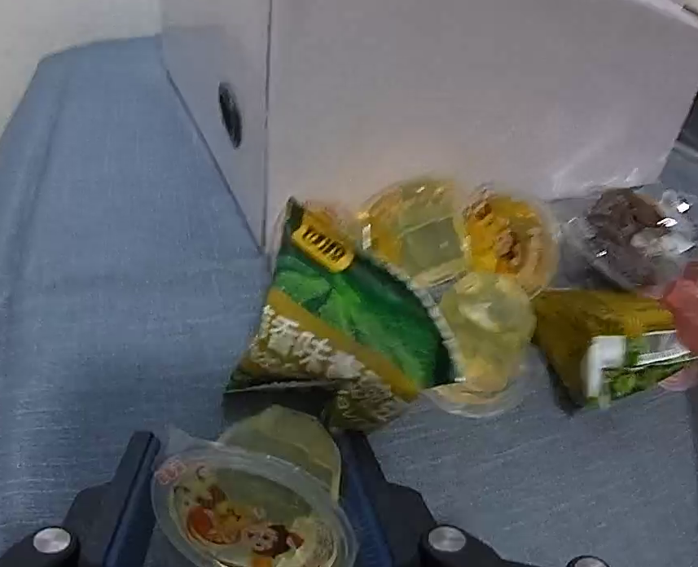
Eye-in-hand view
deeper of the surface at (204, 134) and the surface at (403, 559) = The surface at (204, 134)
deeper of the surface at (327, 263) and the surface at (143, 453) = The surface at (327, 263)
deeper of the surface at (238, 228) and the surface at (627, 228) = The surface at (627, 228)
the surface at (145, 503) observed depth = 0.084m
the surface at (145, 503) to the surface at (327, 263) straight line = 0.076m
